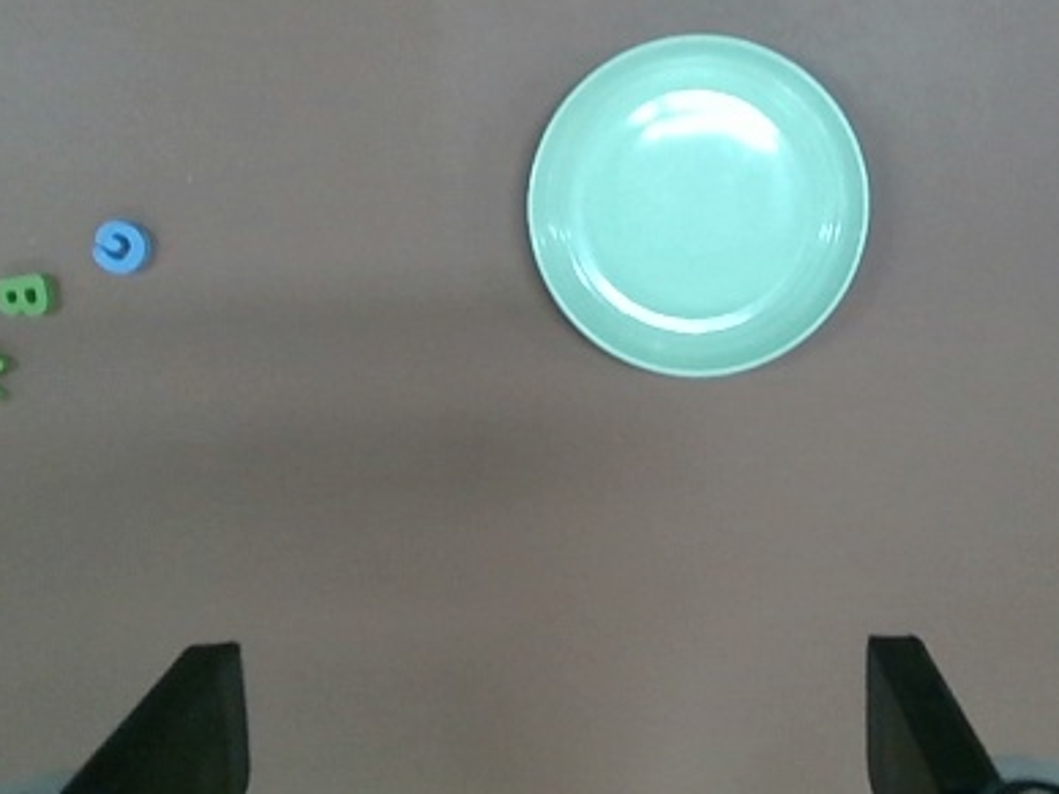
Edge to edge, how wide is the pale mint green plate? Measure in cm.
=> about 19.7 centimetres
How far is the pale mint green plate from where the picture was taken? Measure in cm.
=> about 63.1 centimetres
